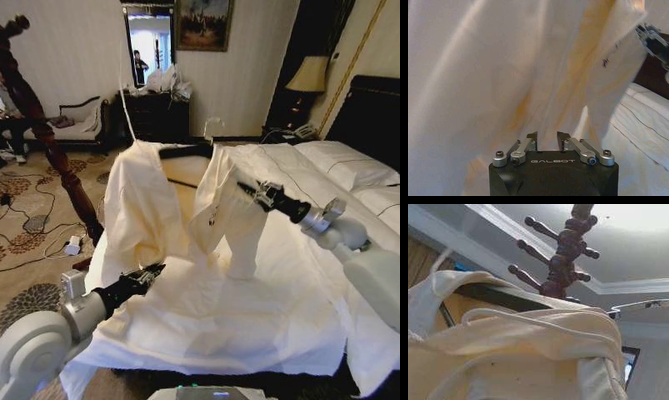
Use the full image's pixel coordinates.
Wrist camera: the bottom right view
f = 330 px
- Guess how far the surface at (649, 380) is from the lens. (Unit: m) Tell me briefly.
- The range from the camera to the surface at (649, 380) is 4.41 m.
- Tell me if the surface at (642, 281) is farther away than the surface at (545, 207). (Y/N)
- Y.
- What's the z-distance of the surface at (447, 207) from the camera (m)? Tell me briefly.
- In camera coordinates, the surface at (447, 207) has a depth of 3.85 m.
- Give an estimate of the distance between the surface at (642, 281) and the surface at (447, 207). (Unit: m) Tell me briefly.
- Going straight from the surface at (642, 281) to the surface at (447, 207) covers 2.28 m.
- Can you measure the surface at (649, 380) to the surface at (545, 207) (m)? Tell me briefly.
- The 3D distance between the surface at (649, 380) and the surface at (545, 207) comes to 2.69 m.
